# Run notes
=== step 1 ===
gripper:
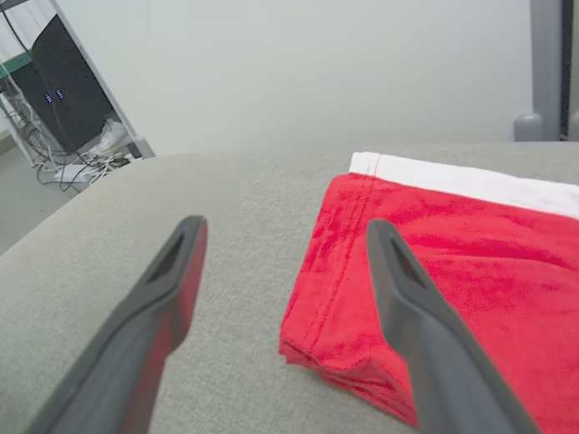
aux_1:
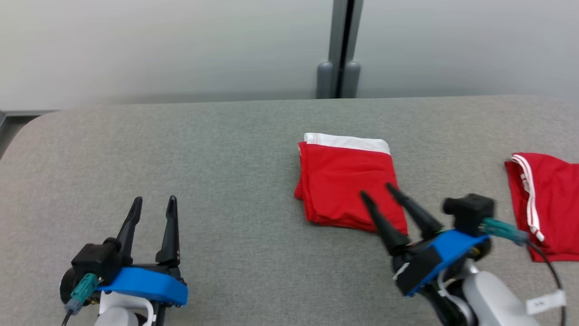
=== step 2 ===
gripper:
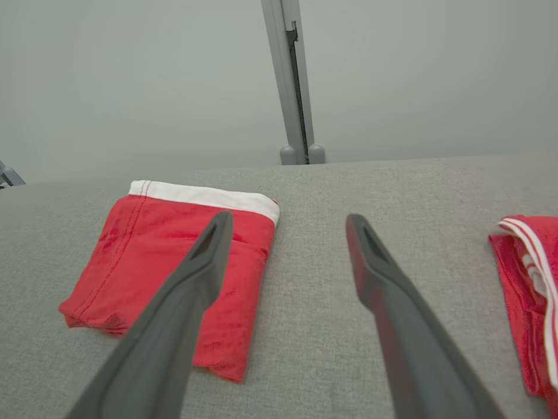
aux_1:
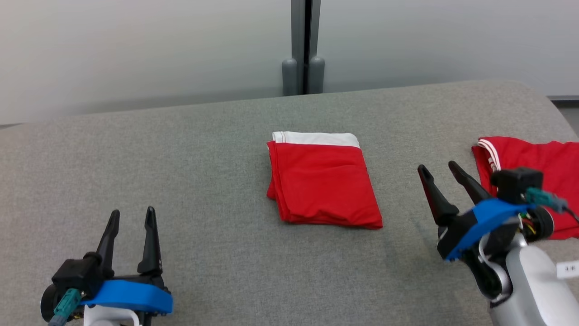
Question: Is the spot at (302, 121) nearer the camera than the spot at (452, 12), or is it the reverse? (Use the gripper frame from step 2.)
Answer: Going with the spot at (452, 12).

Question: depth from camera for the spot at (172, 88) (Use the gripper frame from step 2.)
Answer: The depth is 26.1 inches.

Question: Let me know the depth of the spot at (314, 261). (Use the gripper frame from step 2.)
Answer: Somewhere near 10.4 inches.

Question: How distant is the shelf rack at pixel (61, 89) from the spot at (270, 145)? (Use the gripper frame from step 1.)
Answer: Estimated: 49.3 inches.

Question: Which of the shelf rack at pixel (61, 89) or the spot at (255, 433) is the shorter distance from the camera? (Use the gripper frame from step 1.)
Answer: the spot at (255, 433)

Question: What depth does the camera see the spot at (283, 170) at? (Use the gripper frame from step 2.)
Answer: Estimated at 16.4 inches.

